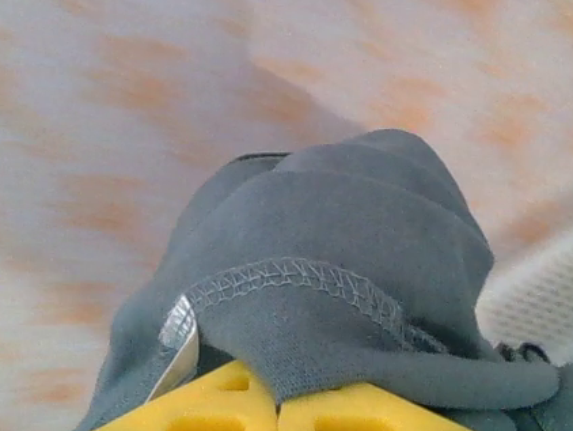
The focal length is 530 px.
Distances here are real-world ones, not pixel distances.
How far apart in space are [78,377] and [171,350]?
403 millimetres

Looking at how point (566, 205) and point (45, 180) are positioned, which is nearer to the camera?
point (45, 180)

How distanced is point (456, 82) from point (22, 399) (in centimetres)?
42.8

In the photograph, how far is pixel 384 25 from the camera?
333mm

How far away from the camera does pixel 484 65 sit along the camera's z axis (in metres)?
0.372

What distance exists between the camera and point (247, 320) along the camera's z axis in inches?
3.36

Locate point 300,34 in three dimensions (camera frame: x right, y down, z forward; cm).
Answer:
(0.9, -11.2, 32.2)

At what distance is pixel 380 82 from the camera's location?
35.7cm

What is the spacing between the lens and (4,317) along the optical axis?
39.1 centimetres

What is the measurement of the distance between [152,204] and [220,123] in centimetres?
7.6

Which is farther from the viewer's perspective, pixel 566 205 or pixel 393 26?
pixel 566 205

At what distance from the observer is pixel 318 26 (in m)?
0.321

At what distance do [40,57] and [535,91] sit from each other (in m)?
0.346

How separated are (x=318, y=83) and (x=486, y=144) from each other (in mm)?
158

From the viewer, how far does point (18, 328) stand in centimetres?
40.0

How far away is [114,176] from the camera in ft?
1.134

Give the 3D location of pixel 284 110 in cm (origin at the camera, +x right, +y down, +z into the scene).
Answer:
(-0.1, -7.0, 35.1)

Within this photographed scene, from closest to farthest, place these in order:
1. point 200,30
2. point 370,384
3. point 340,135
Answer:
point 370,384, point 200,30, point 340,135

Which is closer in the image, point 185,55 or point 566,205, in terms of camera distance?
point 185,55

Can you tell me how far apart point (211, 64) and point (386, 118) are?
13.3 centimetres

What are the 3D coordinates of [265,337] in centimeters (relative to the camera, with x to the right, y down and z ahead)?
(-0.3, 1.8, 8.1)

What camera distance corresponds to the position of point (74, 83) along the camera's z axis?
0.303 metres

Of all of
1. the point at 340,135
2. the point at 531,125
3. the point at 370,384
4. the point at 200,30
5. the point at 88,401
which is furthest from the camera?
the point at 88,401
